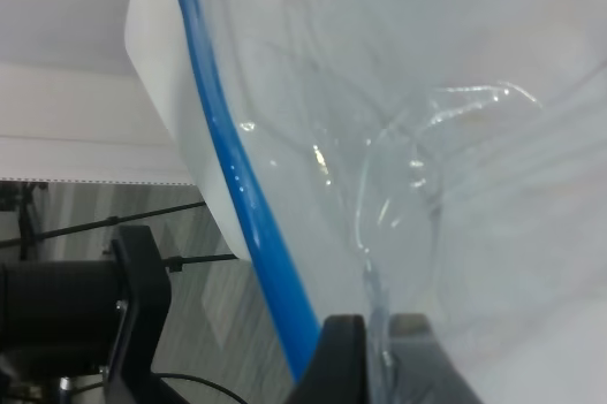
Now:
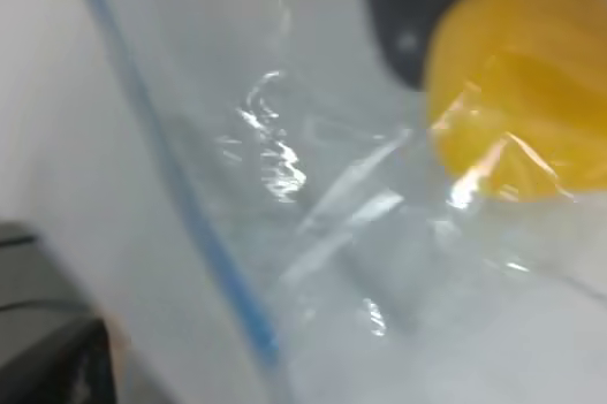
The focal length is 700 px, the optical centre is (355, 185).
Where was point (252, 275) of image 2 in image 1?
[459, 358]
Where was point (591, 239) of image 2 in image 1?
out of view
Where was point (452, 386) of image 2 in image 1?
out of view
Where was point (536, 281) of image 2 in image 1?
out of view
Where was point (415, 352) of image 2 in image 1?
out of view
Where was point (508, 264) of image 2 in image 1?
out of view
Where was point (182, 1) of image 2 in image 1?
[405, 44]
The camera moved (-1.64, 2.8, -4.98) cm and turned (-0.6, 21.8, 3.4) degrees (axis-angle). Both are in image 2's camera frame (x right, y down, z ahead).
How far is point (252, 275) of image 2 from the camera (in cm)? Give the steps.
In image 1: (459, 358)
Lens distortion: small
Corrected for the turn = (459, 358) rotated by (0.6, -21.8, -3.4) degrees = (199, 354)
Parallax in y = 354 − 275 = 79 px
Pixels from centre = 354 − 185 = 169 px
Depth = (focal length × move down − pixels from centre × move ahead) ÷ parallax = (700 × 2.8 − 169 × (-4.98)) ÷ 79 = (1960 − (-841.62)) ÷ 79 = 2801.62 ÷ 79 = 35.5 cm
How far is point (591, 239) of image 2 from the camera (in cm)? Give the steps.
In image 1: out of view, so can't triangulate
Depth by eye ≈ 25.8 cm
